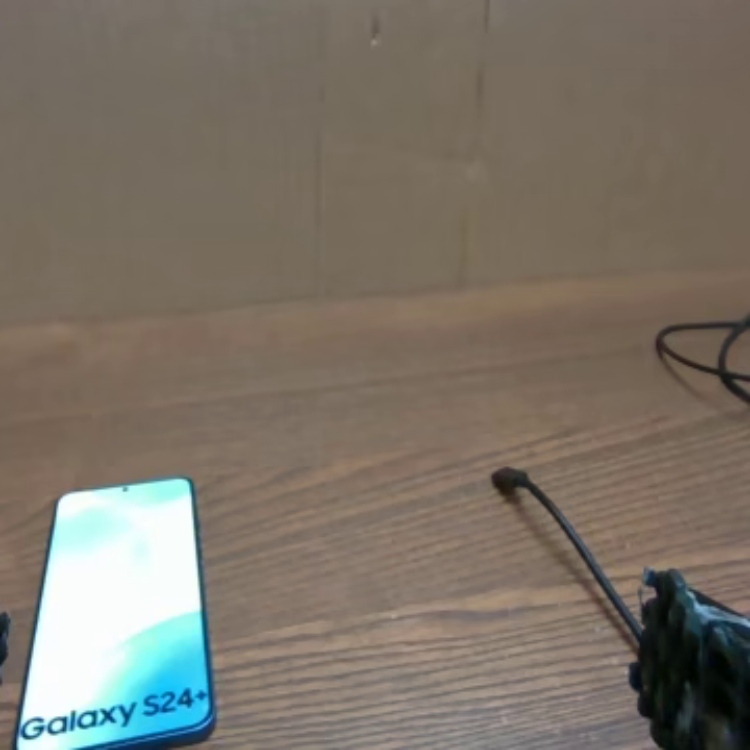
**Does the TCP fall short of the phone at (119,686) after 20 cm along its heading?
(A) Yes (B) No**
B

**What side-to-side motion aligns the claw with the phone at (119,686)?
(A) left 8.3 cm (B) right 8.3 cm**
A

